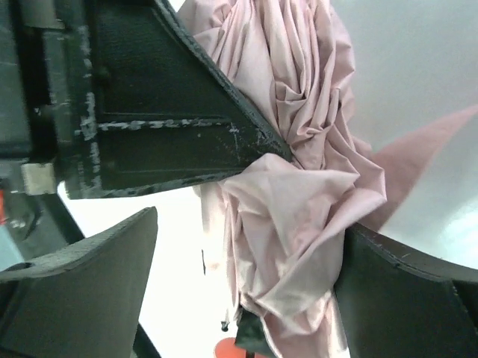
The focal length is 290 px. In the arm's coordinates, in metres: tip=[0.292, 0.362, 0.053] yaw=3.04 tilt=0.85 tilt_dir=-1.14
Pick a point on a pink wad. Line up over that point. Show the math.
Pink wad: at (276, 219)
Going straight down, the gripper lands at: (237, 213)
Gap right in the picture ≈ 0.032 m
Gap up in the picture ≈ 0.009 m, ignoring height (the point only appears below the landing spot because of the viewpoint)
Picture right, in the arm's axes = (cos(yaw), sin(yaw)) = (cos(3.04), sin(3.04)) = (-0.995, 0.101)
Picture up, in the arm's axes = (-sin(yaw), cos(yaw)) = (-0.101, -0.995)
Move = gap right × picture right + gap up × picture up = 0.032 × (-0.995, 0.101) + 0.009 × (-0.101, -0.995) = (-0.033, -0.006) m
Target = tip + move = (0.292, 0.362) + (-0.033, -0.006) = (0.259, 0.356) m
Distance to move = √((-0.033)² + (-0.006)²) = 0.034 m
Lined up before moving (within 0.02 m)? 0.034 ≥ 0.02, so no
